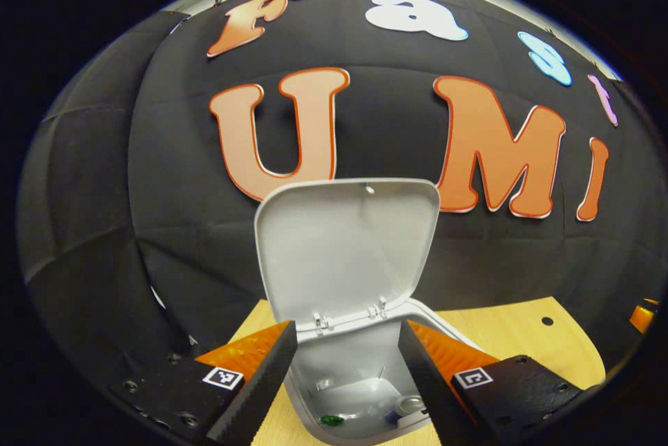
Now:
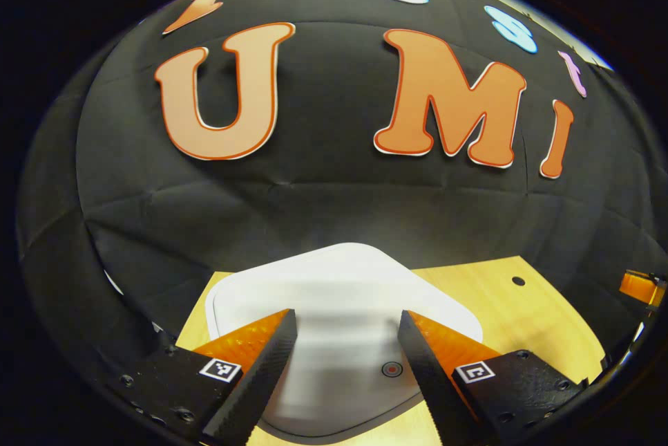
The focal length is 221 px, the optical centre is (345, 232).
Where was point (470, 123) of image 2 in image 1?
[512, 177]
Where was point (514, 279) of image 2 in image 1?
[543, 319]
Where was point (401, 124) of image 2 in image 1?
[449, 181]
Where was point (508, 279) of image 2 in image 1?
[538, 320]
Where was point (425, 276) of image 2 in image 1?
[459, 316]
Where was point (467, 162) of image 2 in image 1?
[508, 215]
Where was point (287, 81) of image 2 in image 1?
[343, 135]
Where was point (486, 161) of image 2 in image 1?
[526, 213]
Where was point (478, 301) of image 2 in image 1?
[506, 343]
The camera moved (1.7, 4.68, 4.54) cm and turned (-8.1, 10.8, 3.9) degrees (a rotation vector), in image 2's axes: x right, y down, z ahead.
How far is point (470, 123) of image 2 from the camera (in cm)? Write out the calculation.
In image 1: (512, 177)
Lens distortion: too large to triangulate
Estimated depth ≈ 36.6 cm
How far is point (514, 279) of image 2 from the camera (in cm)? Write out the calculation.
In image 1: (543, 319)
Lens distortion: too large to triangulate
Estimated depth ≈ 63.0 cm
